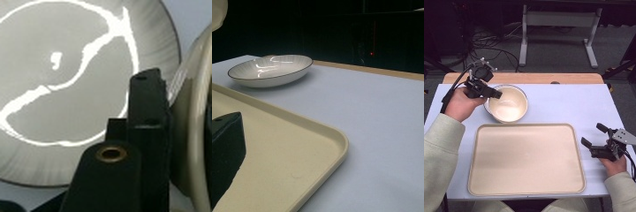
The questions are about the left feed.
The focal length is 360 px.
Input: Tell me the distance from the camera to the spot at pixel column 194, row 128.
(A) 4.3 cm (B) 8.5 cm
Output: (B)
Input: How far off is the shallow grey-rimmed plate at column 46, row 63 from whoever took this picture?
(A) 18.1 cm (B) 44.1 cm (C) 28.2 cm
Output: (C)
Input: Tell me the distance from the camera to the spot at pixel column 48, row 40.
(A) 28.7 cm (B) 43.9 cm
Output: (A)
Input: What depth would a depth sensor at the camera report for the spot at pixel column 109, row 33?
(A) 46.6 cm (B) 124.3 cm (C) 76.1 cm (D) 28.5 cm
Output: (D)
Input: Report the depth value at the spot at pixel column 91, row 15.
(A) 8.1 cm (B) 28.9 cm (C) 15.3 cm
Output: (B)
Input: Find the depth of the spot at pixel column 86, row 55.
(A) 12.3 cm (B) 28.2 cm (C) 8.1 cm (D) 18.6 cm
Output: (B)
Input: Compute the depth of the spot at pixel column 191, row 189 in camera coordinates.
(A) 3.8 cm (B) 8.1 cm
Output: (B)
